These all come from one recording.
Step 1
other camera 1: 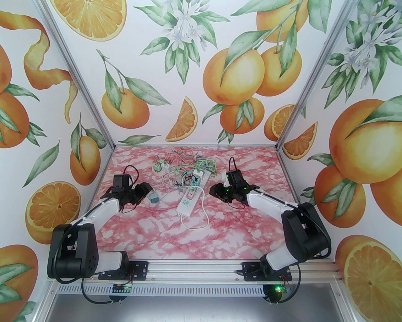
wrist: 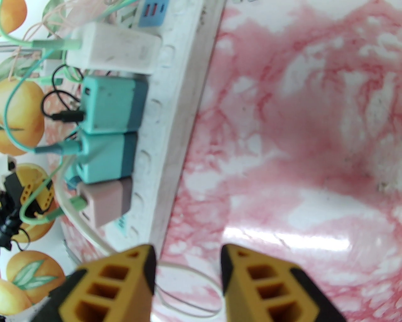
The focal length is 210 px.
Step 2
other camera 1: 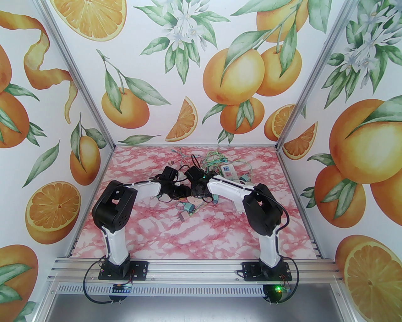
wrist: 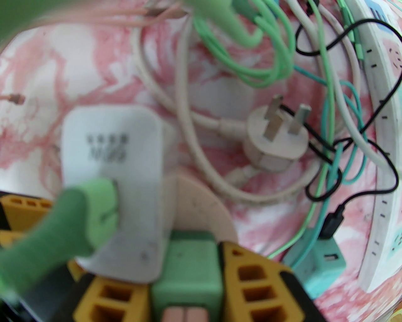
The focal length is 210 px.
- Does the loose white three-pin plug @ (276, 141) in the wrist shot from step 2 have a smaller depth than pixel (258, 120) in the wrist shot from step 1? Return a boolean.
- True
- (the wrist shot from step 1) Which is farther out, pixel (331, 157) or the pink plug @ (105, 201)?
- The pink plug @ (105, 201).
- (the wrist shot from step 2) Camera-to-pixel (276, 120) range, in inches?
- 3.7 inches.
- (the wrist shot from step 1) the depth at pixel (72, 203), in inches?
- 5.5 inches.
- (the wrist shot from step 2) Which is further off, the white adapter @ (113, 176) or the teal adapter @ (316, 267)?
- The teal adapter.
